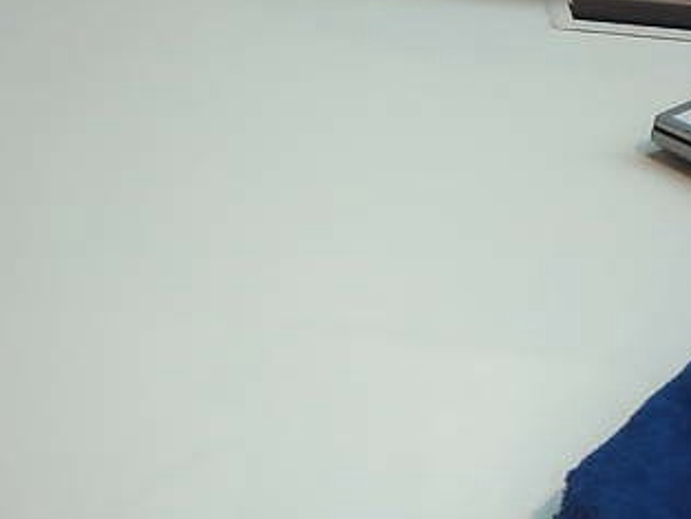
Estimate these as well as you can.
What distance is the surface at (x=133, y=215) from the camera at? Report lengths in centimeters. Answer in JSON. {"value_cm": 40.6}
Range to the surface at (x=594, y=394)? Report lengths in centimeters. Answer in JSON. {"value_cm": 33.4}
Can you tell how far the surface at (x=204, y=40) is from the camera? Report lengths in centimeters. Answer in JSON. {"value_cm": 56.4}
